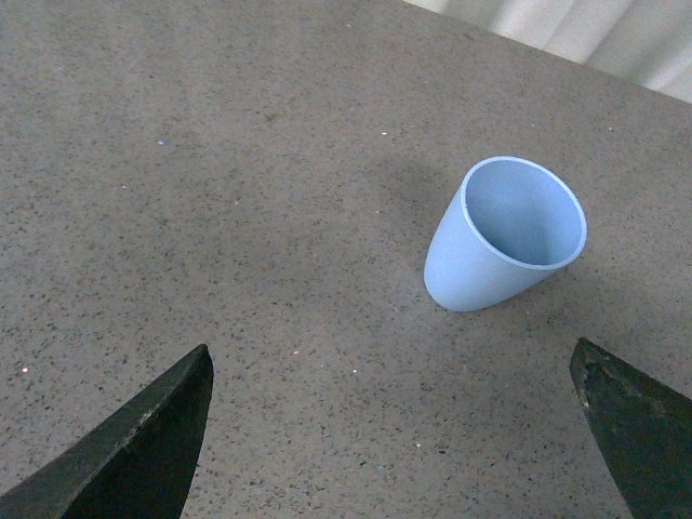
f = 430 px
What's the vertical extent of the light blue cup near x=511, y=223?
Its top is 10.5 cm up.
